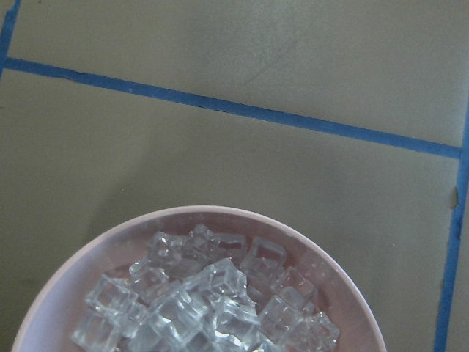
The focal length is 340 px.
### In the real world, how wide is the ice located at (111, 293)? Use a full sentence.
The width across the ice located at (111, 293) works out to 0.023 m.

### Q: distance between the ice located at (111, 293) and the pink bowl located at (53, 317)? Use a full sentence.
The distance of the ice located at (111, 293) from the pink bowl located at (53, 317) is about 0.037 m.

